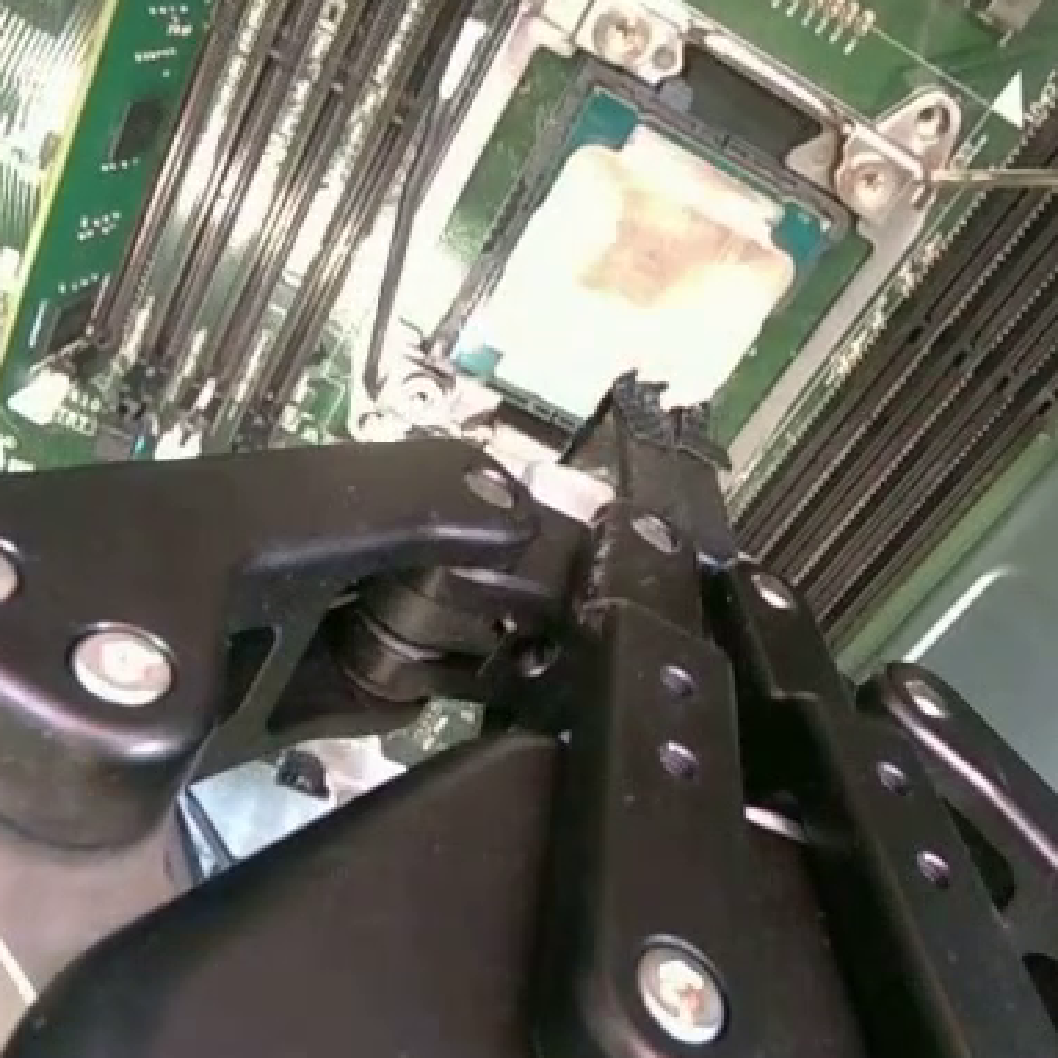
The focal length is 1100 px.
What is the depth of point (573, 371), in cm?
19.1
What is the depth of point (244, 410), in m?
0.20
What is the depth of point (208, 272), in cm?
18.5
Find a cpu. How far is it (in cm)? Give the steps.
Pixel: (642, 255)
Edges: (562, 407), (714, 166)
Apparent span = sqrt((714 - 562)^2 + (407 - 166)^2) = 285 px
True span: about 4.8 cm
Depth = focal length * true span / apparent span = 1100 * 4.8 / 285 = 18.5 cm
